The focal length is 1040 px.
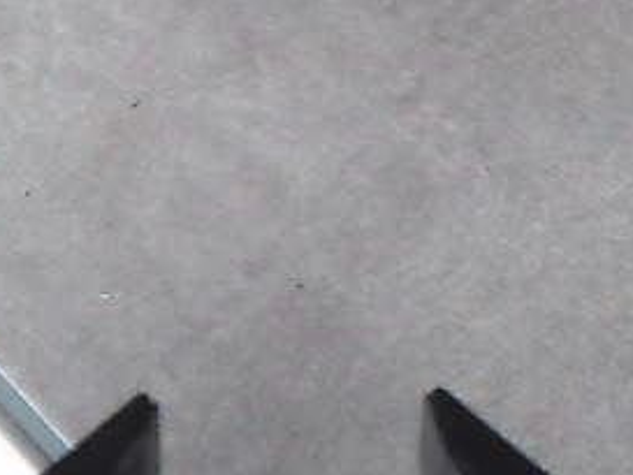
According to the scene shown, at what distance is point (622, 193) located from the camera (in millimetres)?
310

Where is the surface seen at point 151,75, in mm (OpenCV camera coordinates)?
(-59, -59, 372)

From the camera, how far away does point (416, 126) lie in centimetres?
33.6

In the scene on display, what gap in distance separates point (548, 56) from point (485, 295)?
8.0 centimetres

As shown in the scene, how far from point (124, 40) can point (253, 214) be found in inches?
3.60

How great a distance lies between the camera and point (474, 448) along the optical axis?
0.349 feet

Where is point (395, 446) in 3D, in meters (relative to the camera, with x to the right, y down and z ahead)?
(0.023, 0.060, 0.305)

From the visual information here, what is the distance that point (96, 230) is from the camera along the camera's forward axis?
1.173ft

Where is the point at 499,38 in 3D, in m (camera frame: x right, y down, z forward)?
(0.059, -0.065, 0.337)

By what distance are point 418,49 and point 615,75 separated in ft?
0.208

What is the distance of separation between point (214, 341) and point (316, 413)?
4.1 cm

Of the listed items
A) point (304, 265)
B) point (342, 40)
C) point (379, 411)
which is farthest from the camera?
point (342, 40)

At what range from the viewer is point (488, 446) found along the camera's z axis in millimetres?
107

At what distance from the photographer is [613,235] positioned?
30.6 centimetres

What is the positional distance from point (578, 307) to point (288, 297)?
0.287 ft

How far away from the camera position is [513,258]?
312 mm

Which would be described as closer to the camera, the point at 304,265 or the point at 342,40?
the point at 304,265

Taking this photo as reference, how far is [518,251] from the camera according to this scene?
0.312 m

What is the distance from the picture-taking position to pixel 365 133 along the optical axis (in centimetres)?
34.0

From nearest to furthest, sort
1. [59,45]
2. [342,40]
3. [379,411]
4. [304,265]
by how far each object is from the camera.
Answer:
[379,411] < [304,265] < [342,40] < [59,45]

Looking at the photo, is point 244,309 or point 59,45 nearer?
point 244,309

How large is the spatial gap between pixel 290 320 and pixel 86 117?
0.114m
